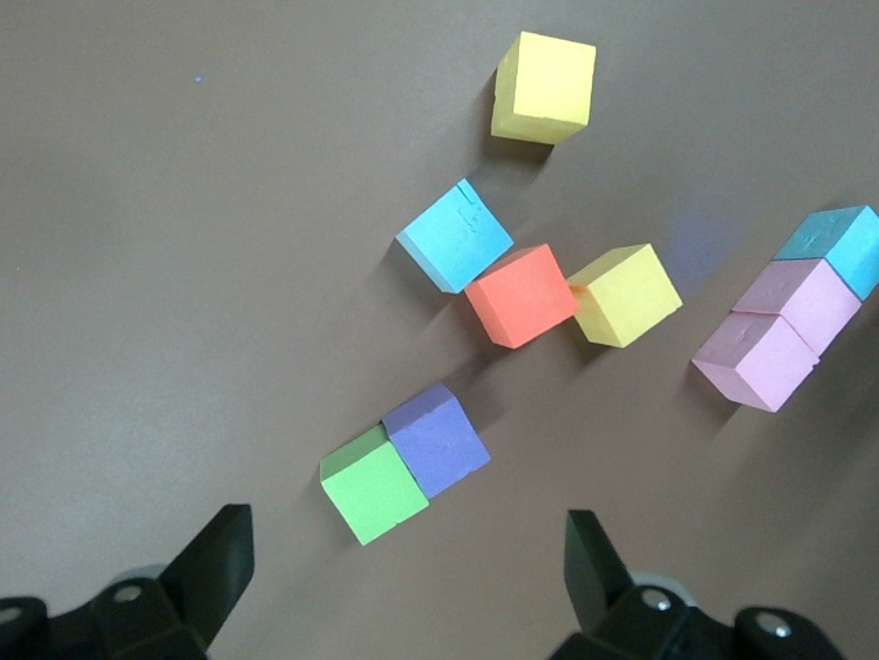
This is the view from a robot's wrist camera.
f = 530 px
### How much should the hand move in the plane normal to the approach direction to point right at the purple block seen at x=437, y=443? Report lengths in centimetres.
The sideways and vertical offset from the gripper's axis to the purple block seen at x=437, y=443 is 0.5 cm to the right and 4.0 cm down.

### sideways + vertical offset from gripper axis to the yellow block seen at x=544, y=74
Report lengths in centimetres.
In the gripper's own frame, pointing the fingers straight at the yellow block seen at x=544, y=74 calls for a shift of 8.4 cm to the right and 23.4 cm up.

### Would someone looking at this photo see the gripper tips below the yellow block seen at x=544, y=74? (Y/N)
Y.

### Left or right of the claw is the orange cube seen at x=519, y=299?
From what I can see, right.

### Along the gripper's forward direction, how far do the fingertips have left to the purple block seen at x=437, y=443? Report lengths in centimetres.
23.7 cm ahead.

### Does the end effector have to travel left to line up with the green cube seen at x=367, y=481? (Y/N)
Y.

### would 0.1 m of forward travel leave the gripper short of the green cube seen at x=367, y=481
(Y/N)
Y.

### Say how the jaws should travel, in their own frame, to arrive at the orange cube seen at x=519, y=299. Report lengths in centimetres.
In the end effector's own frame, reaching the orange cube seen at x=519, y=299 takes a move of 6.8 cm to the right, 6.9 cm up and 24.9 cm forward.

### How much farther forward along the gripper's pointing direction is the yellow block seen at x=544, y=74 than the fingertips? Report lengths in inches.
It's 9.8 in.

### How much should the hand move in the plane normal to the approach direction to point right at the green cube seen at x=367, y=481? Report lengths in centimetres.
Aligning the claw with the green cube seen at x=367, y=481 in the gripper's frame takes 4.7 cm to the left and 6.7 cm down.

